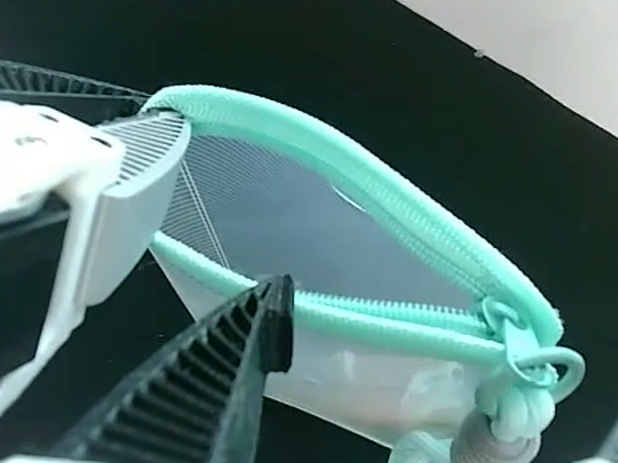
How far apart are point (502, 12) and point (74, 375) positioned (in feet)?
1.149

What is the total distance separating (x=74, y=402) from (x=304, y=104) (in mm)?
242

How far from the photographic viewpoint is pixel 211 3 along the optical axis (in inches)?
19.21

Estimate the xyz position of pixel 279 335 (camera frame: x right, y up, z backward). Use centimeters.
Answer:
(-0.6, -2.1, -12.4)

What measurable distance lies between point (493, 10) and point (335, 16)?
0.423ft

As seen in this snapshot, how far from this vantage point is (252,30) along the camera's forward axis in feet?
1.551

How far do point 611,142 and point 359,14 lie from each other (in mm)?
216

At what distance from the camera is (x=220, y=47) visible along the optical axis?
0.464m

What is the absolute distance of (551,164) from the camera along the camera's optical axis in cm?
39.9

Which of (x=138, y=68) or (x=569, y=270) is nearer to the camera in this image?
(x=569, y=270)

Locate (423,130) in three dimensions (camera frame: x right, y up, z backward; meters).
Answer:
(0.081, 0.072, -0.418)

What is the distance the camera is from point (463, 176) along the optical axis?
1.309 feet

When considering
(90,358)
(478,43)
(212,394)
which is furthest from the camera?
(478,43)

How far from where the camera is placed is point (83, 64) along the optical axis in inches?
17.92

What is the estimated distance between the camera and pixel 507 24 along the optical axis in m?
0.404

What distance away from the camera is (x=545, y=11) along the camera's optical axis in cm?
37.5

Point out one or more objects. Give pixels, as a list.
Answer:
- pouch (300,216)
